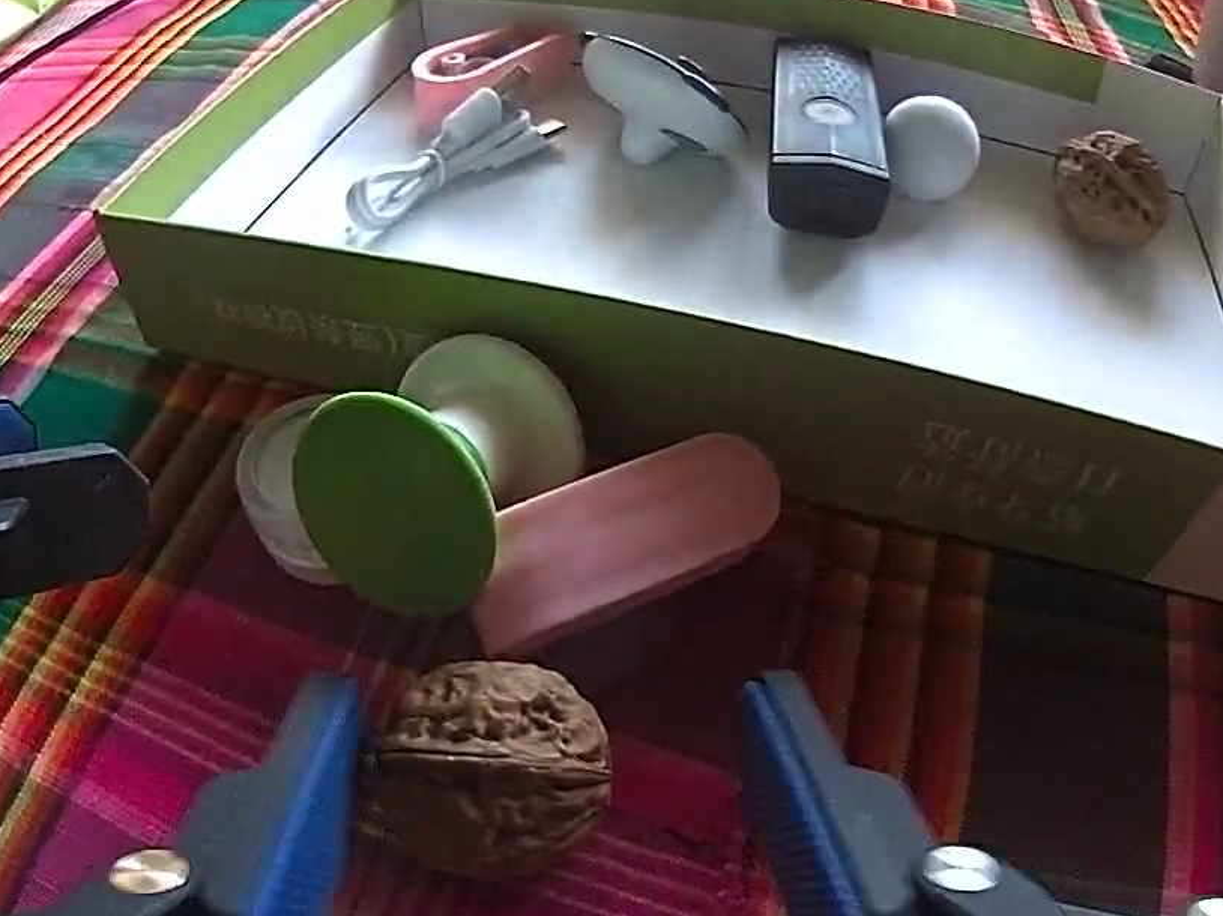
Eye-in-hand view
Seen from the camera, the white mushroom-ish gadget at pixel (670, 105) lies at a depth of one hundred ninety-five millimetres.
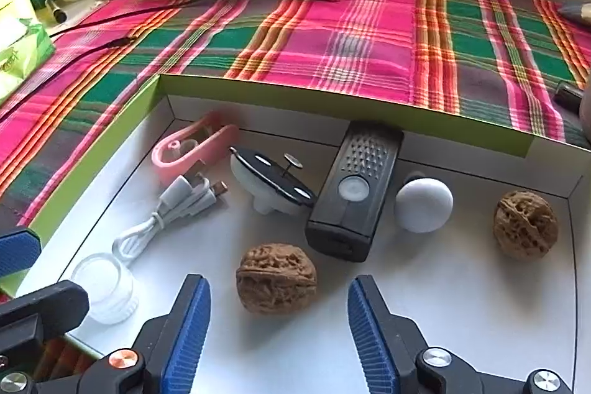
Seen from the camera, the black remote at pixel (345, 213) lies at a depth of one hundred forty-five millimetres.
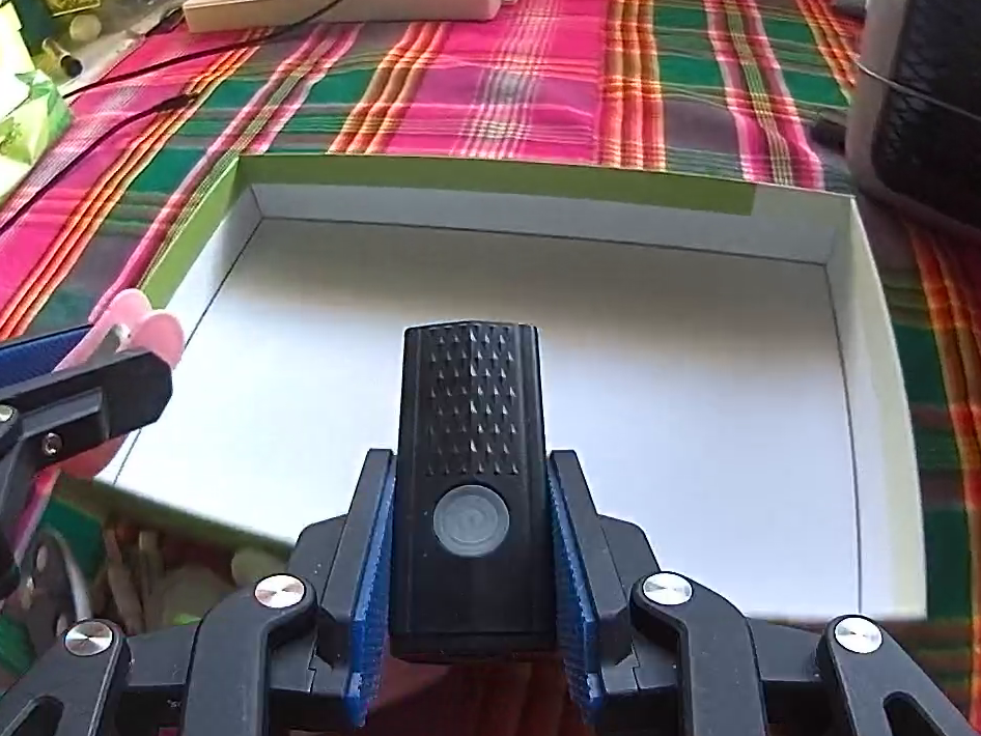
Seen from the camera, the shallow white cardboard box at pixel (725, 392) lies at a depth of one hundred eighty-eight millimetres.
